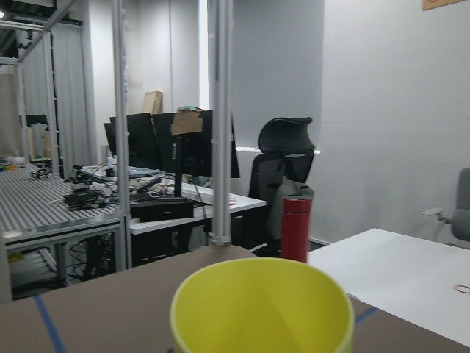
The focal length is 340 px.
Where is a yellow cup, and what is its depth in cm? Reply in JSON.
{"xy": [265, 304], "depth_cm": 16.7}
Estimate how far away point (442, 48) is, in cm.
220.9
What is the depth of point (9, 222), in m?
1.161
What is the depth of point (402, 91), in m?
2.415
